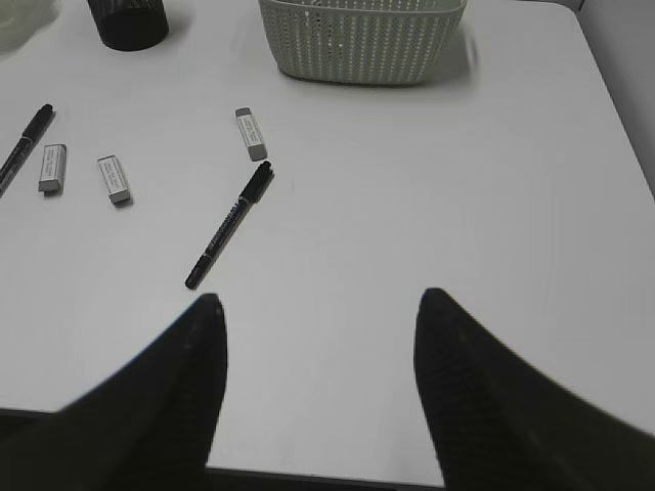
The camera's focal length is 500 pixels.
est. distance pixel (523, 271) to the basket at (358, 42) (inches)	9.9
pixel (622, 303)/the basket at (358, 42) closer to camera	pixel (622, 303)
lens-to-pixel (190, 375) distance (inches)	3.6
less depth (pixel (288, 231) vs the pen holder at (128, 20))	pixel (288, 231)
